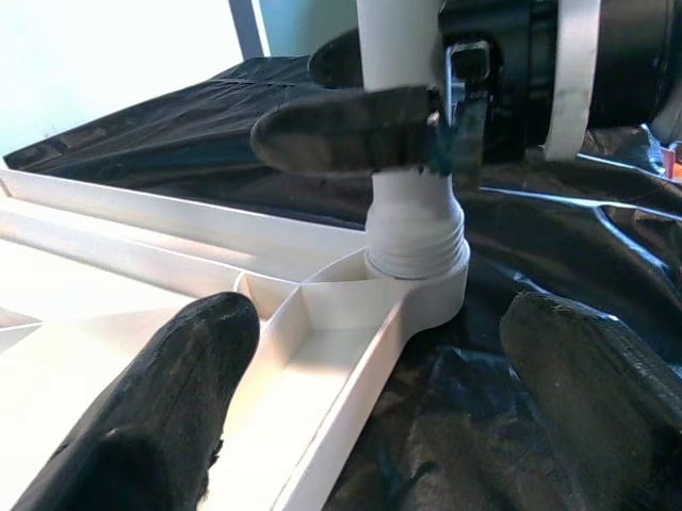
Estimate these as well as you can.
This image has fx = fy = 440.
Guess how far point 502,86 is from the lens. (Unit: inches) approx. 4.9 inches
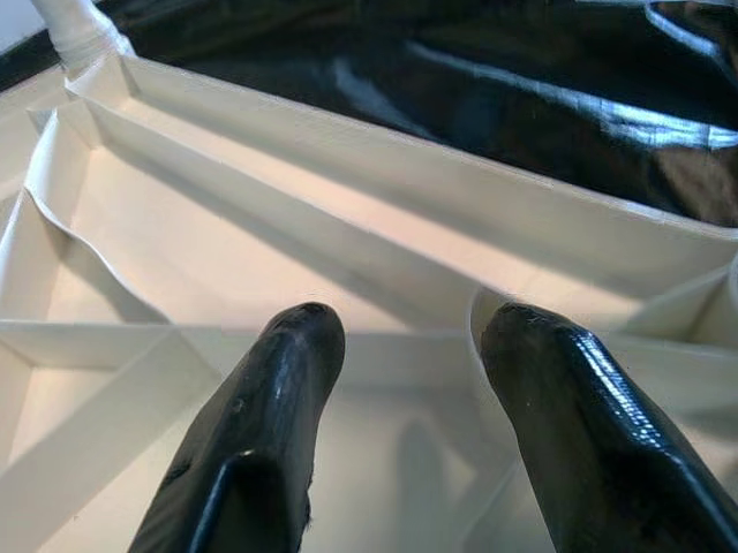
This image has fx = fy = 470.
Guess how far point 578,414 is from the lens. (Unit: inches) approx. 2.5 inches
